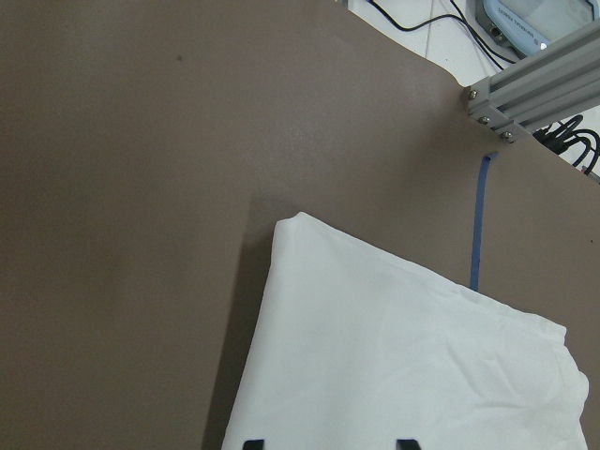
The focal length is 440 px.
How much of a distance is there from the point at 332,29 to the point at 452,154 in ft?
0.49

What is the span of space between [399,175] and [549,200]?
0.687ft

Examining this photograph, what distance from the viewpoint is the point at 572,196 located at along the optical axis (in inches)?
18.83

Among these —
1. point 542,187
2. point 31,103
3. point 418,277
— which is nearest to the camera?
point 31,103

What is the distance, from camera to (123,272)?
22.8 centimetres

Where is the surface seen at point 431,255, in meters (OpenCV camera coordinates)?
(0.104, 0.022, 0.347)

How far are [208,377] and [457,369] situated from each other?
19.9 centimetres

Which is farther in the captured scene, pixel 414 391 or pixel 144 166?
pixel 414 391

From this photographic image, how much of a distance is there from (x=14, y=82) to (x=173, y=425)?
0.19 metres

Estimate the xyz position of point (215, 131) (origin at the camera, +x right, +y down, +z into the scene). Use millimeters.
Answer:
(-53, -60, 272)

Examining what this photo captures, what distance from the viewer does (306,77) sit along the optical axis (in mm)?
318

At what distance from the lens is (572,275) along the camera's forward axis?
447 millimetres

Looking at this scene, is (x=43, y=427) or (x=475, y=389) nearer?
(x=43, y=427)

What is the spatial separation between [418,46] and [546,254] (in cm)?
30.8

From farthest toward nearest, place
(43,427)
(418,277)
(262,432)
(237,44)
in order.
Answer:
(418,277) > (237,44) > (262,432) > (43,427)

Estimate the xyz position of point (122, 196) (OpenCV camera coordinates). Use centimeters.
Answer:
(-9.6, -1.7, 23.5)

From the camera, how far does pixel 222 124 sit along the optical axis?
27.5cm

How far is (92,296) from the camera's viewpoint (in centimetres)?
21.8

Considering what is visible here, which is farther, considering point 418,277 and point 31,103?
point 418,277

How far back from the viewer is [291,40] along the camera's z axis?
1.041 ft

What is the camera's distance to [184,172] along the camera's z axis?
0.26m

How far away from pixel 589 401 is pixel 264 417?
1.139 ft

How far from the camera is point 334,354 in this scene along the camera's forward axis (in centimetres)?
28.2
